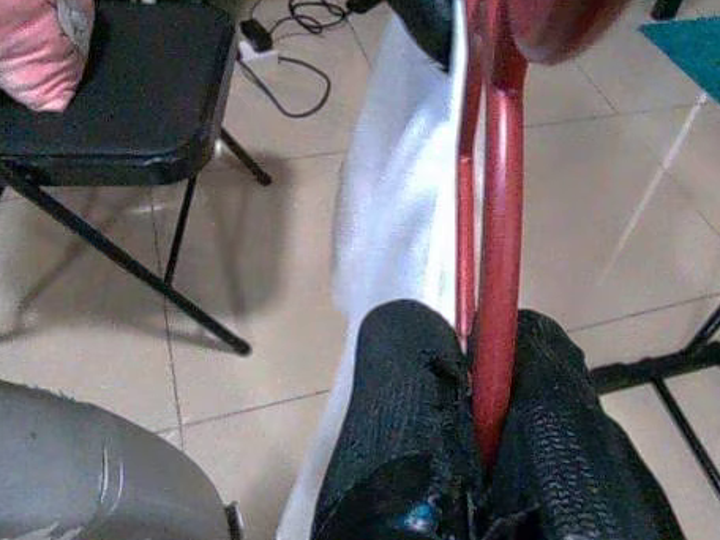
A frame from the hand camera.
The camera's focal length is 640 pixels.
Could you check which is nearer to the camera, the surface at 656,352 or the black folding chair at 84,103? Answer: black folding chair at 84,103
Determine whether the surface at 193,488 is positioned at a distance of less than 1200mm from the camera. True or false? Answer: True
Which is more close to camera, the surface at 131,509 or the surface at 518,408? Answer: surface at 518,408
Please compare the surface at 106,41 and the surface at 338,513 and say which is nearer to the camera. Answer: surface at 338,513
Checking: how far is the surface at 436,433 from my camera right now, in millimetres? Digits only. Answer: 64
